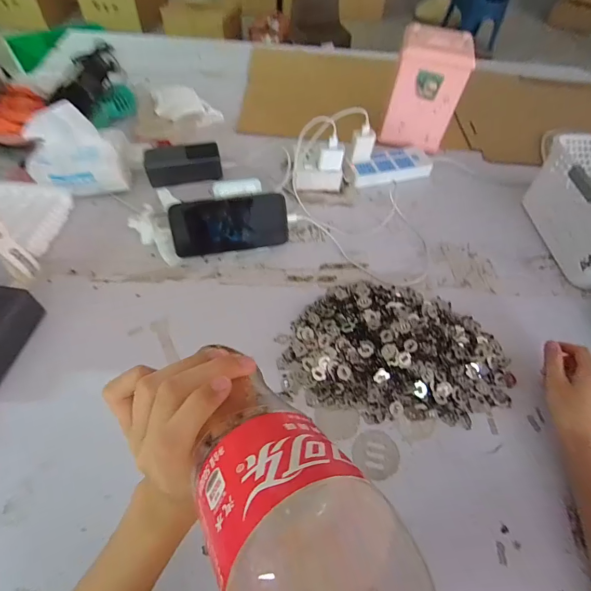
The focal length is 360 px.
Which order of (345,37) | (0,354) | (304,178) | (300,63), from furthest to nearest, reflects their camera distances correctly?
(345,37)
(300,63)
(304,178)
(0,354)

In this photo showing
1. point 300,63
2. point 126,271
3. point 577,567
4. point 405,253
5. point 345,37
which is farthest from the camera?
point 345,37

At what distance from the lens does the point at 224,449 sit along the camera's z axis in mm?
141

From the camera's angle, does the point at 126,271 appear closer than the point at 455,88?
Yes

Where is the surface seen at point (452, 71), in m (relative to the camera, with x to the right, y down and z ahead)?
(0.275, -0.392, 0.622)

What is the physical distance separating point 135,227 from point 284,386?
34.5 centimetres

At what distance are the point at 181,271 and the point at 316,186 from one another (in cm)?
29.7

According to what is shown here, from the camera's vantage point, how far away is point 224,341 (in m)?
0.48

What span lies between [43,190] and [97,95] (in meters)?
0.25

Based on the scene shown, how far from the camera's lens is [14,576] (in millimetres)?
328

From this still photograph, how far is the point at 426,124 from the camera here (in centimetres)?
70.7

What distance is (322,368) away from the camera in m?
0.46

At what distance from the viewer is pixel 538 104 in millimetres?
994

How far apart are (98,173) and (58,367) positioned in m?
0.31

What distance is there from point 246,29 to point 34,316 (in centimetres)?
243.6

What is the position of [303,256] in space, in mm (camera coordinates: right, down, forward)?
(12, -63, 574)

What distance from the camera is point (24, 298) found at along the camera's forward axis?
455 millimetres

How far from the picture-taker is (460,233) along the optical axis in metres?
0.62

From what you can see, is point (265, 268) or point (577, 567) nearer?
point (577, 567)

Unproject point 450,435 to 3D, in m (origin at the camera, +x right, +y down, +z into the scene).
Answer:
(0.187, 0.169, 0.428)

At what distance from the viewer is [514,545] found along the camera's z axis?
36.9 cm

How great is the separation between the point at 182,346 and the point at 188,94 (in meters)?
0.58
